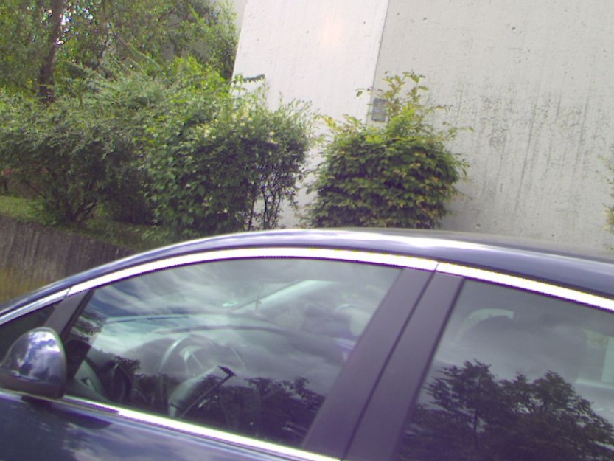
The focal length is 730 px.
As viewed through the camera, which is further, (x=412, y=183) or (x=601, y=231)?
(x=601, y=231)

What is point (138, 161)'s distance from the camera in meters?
7.14

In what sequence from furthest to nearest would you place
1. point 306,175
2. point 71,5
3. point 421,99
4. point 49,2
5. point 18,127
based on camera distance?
point 49,2, point 71,5, point 18,127, point 306,175, point 421,99

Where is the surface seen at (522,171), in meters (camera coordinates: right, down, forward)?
(1.91, -0.50, 6.44)

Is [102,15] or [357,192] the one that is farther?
[102,15]

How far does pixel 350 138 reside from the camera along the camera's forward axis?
5976mm

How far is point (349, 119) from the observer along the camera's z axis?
6.91m

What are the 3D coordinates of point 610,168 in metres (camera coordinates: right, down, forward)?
(2.58, -0.51, 6.17)

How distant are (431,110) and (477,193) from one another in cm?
87

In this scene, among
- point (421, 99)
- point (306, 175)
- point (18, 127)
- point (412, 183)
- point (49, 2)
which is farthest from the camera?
point (49, 2)

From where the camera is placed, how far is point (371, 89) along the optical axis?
711 cm

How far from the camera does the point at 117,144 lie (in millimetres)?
7022

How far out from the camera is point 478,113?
6.60 m

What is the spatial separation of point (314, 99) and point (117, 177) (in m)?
2.29

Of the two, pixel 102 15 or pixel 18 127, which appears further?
pixel 102 15

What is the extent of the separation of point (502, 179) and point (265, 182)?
213 cm

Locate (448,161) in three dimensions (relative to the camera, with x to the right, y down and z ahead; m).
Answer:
(1.14, -0.53, 5.86)

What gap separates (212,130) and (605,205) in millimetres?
3402

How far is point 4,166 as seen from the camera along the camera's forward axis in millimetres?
7868

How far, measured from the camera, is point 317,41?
7.99m

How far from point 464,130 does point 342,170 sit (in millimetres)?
1146

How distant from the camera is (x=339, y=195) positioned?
603 cm

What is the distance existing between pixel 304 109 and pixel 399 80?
192 centimetres
